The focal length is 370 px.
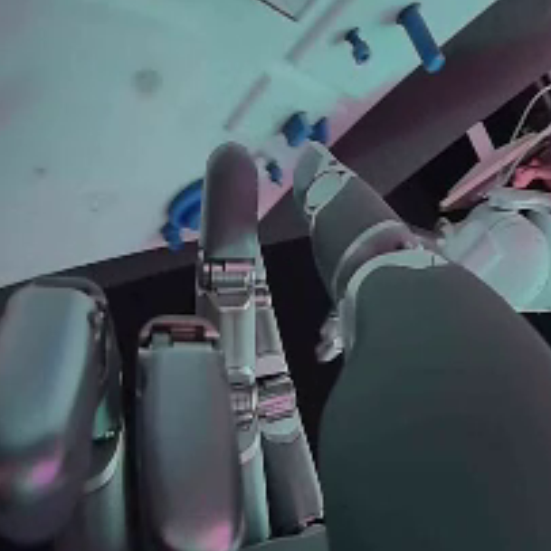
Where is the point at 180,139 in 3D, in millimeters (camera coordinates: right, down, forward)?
(-72, -81, 268)

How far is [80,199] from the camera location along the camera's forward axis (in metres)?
0.26

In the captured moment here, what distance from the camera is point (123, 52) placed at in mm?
172

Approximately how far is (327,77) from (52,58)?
7.96 inches

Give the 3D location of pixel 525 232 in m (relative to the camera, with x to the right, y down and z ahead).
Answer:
(0.239, -0.039, 0.302)

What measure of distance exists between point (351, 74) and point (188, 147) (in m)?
0.14

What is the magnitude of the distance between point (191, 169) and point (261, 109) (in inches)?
2.93

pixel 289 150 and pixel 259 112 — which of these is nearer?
pixel 259 112

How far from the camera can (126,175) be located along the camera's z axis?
0.876ft

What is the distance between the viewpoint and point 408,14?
236 mm

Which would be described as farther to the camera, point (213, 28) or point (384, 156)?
point (384, 156)

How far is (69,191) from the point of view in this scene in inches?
9.45

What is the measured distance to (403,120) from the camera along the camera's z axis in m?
0.46

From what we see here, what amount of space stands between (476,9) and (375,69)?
4.45 inches

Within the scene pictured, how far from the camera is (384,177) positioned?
2.208 ft

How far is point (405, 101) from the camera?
1.347ft

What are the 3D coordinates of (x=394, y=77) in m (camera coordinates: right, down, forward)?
(0.114, -0.160, 0.336)

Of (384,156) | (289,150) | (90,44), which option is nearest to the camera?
(90,44)

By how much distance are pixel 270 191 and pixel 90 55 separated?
0.29 metres

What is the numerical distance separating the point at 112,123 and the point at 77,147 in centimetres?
2.5

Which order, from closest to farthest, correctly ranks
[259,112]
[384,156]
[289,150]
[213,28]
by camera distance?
[213,28]
[259,112]
[289,150]
[384,156]

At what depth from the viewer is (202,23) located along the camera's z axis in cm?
18.6

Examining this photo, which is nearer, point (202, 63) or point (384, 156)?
point (202, 63)
